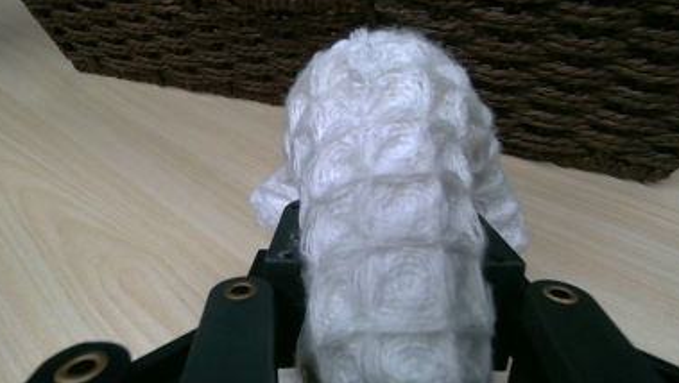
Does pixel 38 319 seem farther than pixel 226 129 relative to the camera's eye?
No

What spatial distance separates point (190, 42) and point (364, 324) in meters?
0.213

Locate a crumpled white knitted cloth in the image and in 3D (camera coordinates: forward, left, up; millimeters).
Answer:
(389, 206), at (64, -8, -3)

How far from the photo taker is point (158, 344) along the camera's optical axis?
0.147m

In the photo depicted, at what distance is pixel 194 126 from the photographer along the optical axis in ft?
0.763

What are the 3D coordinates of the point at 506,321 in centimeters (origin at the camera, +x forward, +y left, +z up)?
(7.4, -3.2, -2.5)

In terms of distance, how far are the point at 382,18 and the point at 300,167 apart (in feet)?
0.367

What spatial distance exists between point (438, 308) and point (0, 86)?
0.359 meters

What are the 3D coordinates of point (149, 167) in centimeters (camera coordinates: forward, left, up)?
(21.3, 10.4, 1.3)

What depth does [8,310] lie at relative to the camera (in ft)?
0.536

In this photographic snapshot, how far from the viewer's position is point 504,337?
74 mm

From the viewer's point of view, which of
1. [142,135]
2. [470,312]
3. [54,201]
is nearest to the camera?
[470,312]

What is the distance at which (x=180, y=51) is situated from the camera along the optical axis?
0.757ft

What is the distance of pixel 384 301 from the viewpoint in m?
0.060

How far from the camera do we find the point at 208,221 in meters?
0.185

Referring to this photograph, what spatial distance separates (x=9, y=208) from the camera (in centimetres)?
20.2

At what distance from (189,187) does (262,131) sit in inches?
2.04

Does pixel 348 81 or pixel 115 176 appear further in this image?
pixel 115 176
